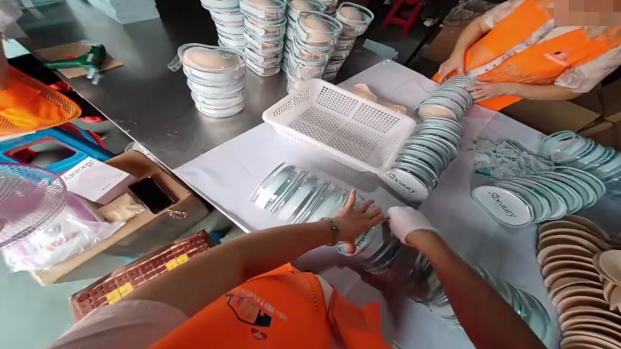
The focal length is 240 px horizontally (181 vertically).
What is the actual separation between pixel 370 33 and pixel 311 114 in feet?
8.879

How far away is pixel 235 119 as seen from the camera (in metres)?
0.834

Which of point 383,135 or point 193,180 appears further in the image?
point 383,135

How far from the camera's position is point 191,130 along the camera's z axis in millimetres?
734

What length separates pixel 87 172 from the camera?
829 mm

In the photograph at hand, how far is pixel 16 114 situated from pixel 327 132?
3.934 feet

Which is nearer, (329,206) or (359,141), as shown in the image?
(329,206)

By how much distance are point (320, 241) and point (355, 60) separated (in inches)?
46.59

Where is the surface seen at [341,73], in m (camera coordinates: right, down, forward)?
(0.150, -0.637, 1.049)

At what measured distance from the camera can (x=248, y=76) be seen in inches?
37.24

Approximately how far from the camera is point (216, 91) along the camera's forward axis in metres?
0.657

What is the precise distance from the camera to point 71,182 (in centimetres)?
82.7

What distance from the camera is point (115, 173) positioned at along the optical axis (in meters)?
0.822

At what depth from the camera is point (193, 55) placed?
1.817ft

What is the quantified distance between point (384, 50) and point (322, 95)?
0.858 m

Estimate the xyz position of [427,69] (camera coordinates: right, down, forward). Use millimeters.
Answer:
(1198, -1417, 2241)

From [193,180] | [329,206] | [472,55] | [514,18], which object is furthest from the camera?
[472,55]

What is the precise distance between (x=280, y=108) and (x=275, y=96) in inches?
15.14

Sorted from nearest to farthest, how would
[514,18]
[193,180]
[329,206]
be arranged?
[329,206] < [193,180] < [514,18]

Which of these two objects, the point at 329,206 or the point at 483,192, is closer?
the point at 329,206

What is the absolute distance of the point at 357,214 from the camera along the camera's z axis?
52.1cm

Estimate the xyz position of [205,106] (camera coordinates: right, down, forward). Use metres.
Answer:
(-0.343, -0.292, 0.726)

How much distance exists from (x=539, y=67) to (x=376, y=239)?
38.44 inches
